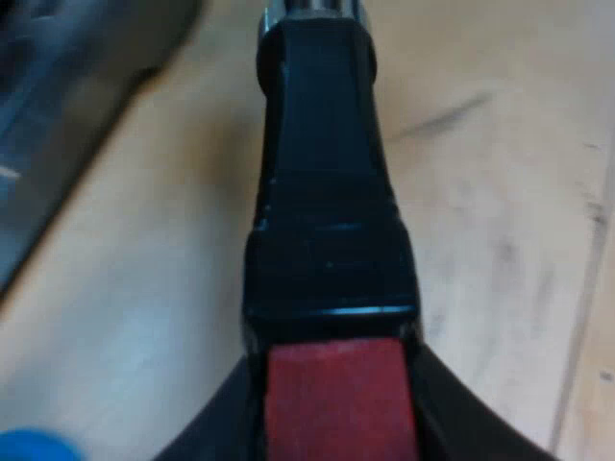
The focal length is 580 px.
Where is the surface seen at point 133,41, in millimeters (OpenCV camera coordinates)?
(-98, -109, 315)

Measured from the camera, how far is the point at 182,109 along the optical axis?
31.6 centimetres

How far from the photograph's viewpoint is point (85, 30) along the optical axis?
0.276 metres

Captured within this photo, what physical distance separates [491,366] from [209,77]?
0.213 meters

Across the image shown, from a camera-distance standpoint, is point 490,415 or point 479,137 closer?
point 490,415

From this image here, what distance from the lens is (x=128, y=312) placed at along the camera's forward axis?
267 millimetres

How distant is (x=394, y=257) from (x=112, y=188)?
0.235m

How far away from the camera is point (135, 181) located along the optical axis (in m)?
0.295

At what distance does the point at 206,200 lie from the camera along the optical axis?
29.4cm

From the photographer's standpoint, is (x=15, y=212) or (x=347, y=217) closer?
(x=347, y=217)

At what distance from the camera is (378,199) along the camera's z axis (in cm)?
9.4

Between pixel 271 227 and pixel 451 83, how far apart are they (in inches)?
11.00

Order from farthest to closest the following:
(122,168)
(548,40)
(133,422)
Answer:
(548,40)
(122,168)
(133,422)

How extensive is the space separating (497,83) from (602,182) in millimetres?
82

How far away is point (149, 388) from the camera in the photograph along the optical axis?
253 millimetres

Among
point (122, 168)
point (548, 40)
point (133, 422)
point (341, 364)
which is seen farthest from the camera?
point (548, 40)

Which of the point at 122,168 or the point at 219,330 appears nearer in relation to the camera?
the point at 219,330

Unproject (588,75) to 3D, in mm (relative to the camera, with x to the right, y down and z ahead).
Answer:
(163, -102, 351)

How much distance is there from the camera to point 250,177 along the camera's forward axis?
0.989 ft

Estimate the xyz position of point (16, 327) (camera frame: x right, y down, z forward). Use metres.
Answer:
(-0.132, 0.037, 0.259)

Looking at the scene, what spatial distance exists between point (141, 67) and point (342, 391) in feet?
0.948

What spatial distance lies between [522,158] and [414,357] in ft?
0.826

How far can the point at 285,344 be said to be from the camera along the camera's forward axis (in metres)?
0.084
